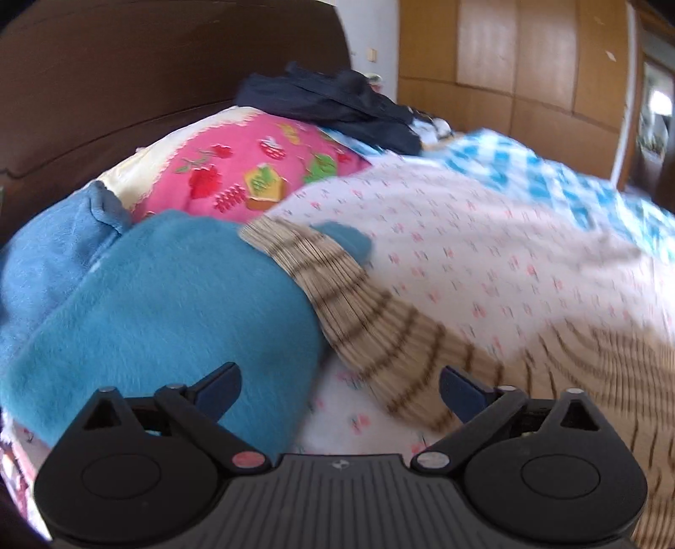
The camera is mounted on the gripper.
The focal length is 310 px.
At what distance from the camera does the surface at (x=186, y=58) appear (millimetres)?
543 mm.
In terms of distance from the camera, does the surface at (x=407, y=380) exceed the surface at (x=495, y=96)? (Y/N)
N.
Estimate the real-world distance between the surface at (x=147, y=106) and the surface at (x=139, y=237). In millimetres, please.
520 mm.
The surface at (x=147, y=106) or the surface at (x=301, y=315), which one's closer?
The surface at (x=301, y=315).
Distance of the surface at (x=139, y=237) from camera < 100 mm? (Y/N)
N.
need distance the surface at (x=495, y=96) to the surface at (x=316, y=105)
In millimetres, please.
1825 mm.
